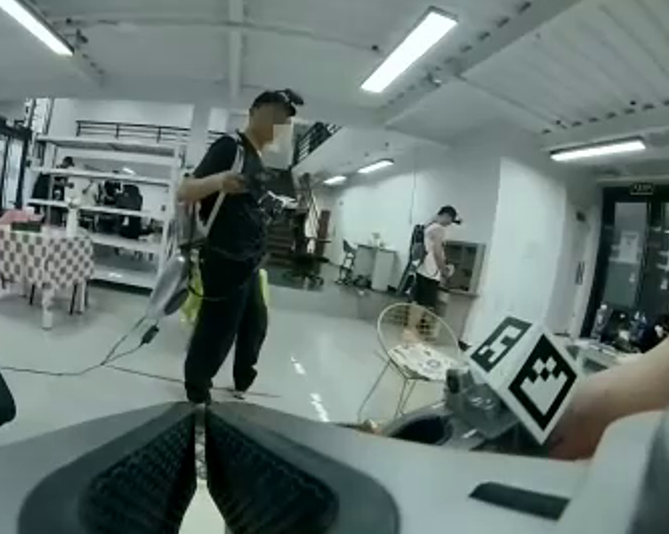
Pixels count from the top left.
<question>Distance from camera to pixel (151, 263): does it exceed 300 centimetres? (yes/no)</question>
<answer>Yes.</answer>
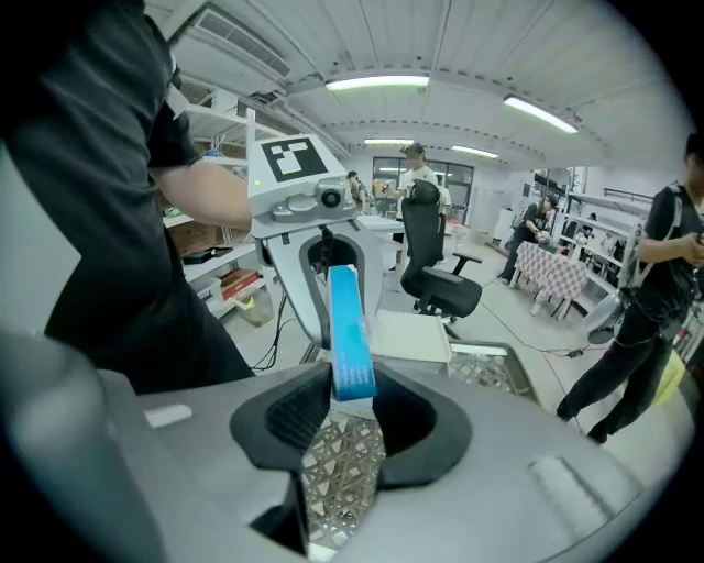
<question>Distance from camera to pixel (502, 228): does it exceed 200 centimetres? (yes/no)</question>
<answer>Yes.</answer>
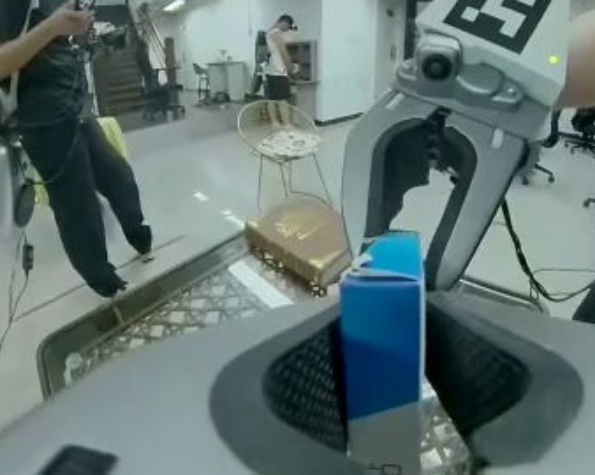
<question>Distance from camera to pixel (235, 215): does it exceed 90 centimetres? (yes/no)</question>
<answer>Yes.</answer>
